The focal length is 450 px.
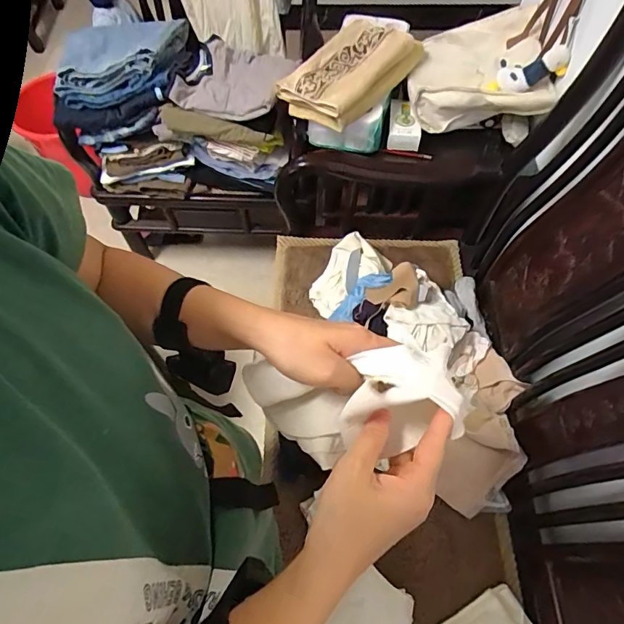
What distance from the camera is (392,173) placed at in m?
1.072

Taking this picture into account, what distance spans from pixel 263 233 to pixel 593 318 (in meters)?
0.993

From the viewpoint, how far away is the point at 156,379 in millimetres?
367

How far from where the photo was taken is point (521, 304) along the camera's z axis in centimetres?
95.1

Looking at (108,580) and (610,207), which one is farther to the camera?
(610,207)

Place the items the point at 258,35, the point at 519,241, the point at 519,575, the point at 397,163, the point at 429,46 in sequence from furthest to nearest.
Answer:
the point at 258,35 → the point at 429,46 → the point at 397,163 → the point at 519,241 → the point at 519,575

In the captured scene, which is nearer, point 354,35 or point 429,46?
point 354,35

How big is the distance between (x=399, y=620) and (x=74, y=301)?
81.0 centimetres

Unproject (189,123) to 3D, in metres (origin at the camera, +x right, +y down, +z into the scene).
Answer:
(-0.314, -0.484, 1.153)

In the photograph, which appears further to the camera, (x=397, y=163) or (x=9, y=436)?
(x=397, y=163)

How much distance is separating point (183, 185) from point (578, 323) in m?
1.103

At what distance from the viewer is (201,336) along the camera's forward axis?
398 mm

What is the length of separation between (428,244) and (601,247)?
1.707ft

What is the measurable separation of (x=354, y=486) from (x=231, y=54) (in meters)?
1.308

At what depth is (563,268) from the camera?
32.71 inches

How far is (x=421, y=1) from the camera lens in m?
2.321

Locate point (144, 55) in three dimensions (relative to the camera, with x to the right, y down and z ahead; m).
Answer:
(-0.399, -0.610, 1.065)

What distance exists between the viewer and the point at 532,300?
911mm

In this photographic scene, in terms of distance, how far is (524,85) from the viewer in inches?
41.09

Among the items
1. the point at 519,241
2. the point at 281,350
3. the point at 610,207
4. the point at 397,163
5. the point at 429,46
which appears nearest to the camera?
the point at 281,350

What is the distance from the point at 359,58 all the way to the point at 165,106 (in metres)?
0.498

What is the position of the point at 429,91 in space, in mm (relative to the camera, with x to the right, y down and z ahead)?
(279, -522, 1062)

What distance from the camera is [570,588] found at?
737 mm
